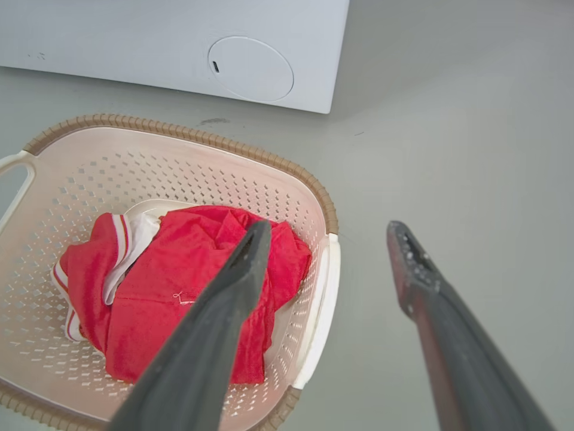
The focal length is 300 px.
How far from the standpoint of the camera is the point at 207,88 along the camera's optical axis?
1.527ft

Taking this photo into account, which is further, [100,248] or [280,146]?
[280,146]

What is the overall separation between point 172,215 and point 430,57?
0.566 m

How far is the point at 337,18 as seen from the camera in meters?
0.316

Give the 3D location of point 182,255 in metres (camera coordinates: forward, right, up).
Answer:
(0.345, -0.116, -0.045)

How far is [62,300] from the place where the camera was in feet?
1.148

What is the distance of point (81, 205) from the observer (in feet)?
1.205

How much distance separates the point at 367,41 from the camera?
1.887ft

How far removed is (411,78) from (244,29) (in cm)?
34.9

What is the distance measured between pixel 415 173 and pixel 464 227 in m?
0.115

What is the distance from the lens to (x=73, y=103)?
0.504 metres

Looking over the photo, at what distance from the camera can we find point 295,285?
1.146ft

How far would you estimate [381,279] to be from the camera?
404 mm

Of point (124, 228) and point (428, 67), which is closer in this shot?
point (124, 228)

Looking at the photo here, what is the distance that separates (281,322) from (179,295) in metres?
0.122

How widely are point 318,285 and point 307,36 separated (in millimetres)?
287

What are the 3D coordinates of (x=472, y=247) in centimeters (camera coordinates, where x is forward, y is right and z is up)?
(41.8, 28.0, -4.9)

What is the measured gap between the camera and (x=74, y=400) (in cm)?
25.8

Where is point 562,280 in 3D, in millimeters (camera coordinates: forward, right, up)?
(394, 418, -100)

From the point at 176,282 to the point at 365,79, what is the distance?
468 mm

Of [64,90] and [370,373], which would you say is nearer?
[370,373]
